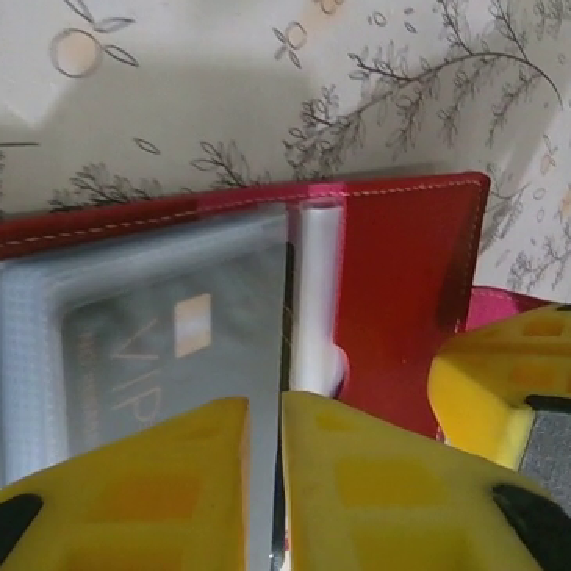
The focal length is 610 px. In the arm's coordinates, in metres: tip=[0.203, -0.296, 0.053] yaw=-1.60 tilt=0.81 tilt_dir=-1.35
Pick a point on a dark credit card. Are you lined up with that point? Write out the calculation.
Dark credit card: at (157, 349)
Where the gripper would land, going straight down: (170, 367)
Offset right in the picture ~ -0.002 m
Offset up in the picture ~ 0.005 m
Picture right, in the arm's axes = (cos(yaw), sin(yaw)) = (cos(-1.60), sin(-1.60)) = (-0.029, -1.000)
Picture up, in the arm's axes = (-sin(yaw), cos(yaw)) = (1.000, -0.029)
Move = offset right * picture right + offset up * picture up = -0.002 * (-0.029, -1.000) + 0.005 * (1.000, -0.029) = (0.005, 0.002) m
Target = tip + move = (0.203, -0.296) + (0.005, 0.002) = (0.208, -0.294) m
Length of the move = sqrt(0.005**2 + 0.002**2) = 0.005 m
Lined up (within 0.02 m)? 0.005 < 0.02, so yes
